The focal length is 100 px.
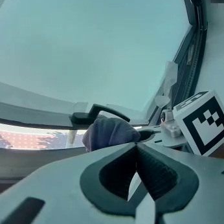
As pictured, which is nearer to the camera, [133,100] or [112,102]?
[112,102]

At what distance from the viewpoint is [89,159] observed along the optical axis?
8.3 centimetres

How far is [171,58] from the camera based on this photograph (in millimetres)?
436

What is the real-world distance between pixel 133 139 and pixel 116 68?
23.4 centimetres

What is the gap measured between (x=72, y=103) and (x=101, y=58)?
150 mm

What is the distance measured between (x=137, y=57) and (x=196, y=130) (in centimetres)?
32.1

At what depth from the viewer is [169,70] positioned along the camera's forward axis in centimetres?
44.1

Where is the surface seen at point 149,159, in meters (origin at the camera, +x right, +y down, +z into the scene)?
(0.032, 0.045, 0.084)

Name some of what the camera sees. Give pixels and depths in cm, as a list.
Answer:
- cloth (109,131): 15.6 cm

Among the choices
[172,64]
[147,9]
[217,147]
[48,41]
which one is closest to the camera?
[217,147]

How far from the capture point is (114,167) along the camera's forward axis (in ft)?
0.27

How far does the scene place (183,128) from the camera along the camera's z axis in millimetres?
86

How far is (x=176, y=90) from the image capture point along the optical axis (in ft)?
1.54

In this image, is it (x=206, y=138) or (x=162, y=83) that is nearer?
(x=206, y=138)

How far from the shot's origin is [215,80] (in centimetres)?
33.4

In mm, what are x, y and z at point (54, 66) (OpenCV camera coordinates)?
(-135, -96, 198)

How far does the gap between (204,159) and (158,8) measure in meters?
0.48

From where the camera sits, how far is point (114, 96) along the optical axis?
1.163 feet
